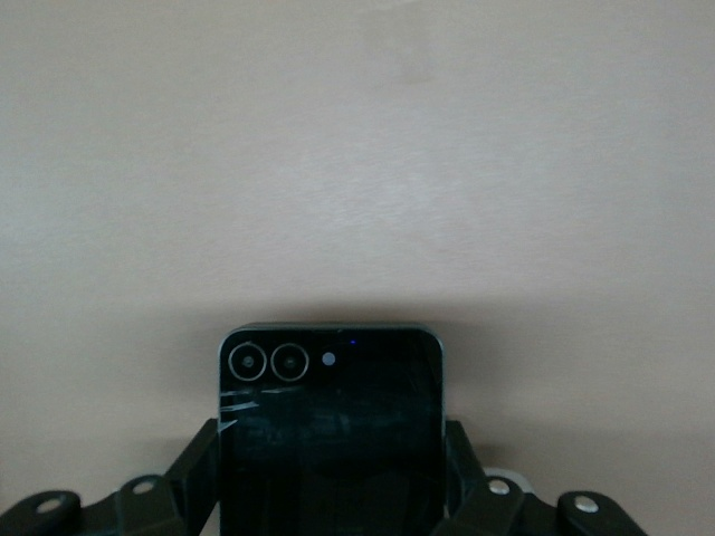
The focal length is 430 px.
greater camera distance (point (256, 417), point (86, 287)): Point (86, 287).
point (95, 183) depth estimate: 16.0 centimeters.
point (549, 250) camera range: 15.2 centimeters.
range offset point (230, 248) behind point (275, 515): 2.3 centimeters.
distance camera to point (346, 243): 15.5 centimeters.
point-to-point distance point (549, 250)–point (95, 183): 16.7 centimeters.
